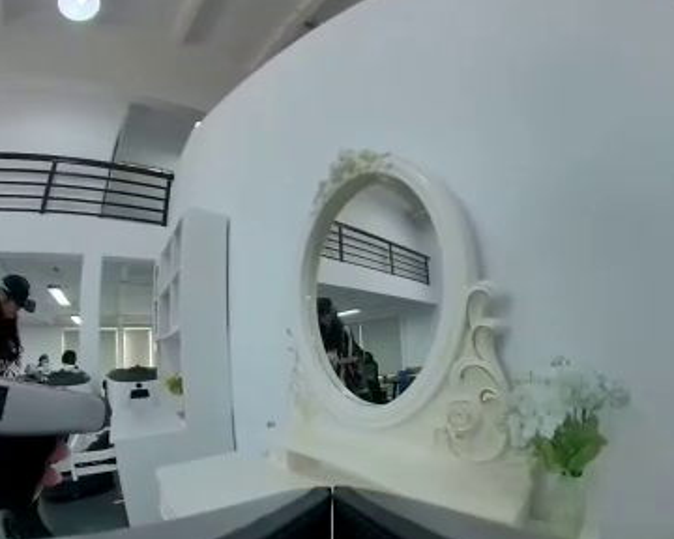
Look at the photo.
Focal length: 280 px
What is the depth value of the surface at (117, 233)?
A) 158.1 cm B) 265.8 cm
B)
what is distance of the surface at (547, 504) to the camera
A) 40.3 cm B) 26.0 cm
B)
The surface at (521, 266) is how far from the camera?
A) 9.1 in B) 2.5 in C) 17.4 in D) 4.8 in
C)
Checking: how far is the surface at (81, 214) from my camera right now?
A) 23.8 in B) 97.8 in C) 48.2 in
B)
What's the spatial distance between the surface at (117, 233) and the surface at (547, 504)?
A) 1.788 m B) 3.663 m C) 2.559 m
B)
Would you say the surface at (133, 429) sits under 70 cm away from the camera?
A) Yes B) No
B)
